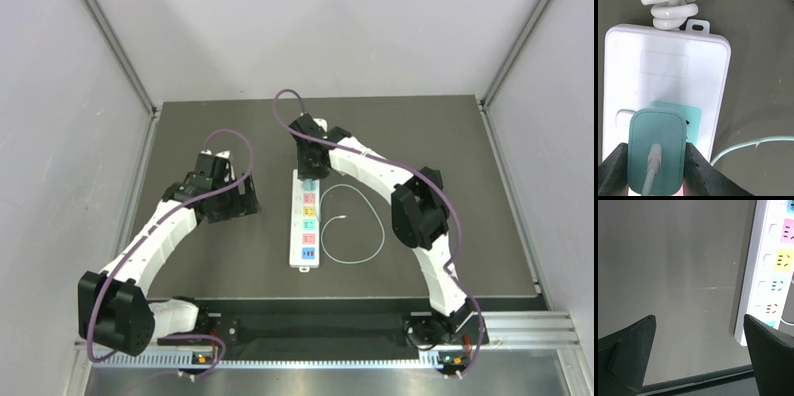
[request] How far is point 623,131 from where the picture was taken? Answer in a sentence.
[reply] As far as I can tell, point 623,131 is 178 millimetres from the camera.
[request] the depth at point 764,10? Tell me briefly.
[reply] The scene depth at point 764,10 is 181 millimetres.
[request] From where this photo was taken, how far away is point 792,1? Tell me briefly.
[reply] Along the camera's viewing axis, point 792,1 is 180 millimetres out.
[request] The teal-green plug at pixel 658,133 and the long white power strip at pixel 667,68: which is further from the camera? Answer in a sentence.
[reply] Checking the teal-green plug at pixel 658,133 against the long white power strip at pixel 667,68, the farther from the camera turns out to be the long white power strip.
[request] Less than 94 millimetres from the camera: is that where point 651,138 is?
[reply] no
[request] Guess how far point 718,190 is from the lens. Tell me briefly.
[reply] Point 718,190 is at a depth of 84 millimetres.
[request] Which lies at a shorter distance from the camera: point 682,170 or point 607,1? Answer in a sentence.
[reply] In the comparison between point 682,170 and point 607,1, the closer to the camera is point 682,170.
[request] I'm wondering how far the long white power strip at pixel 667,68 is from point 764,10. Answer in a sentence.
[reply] The estimated distance from the long white power strip at pixel 667,68 to point 764,10 is 74 millimetres.
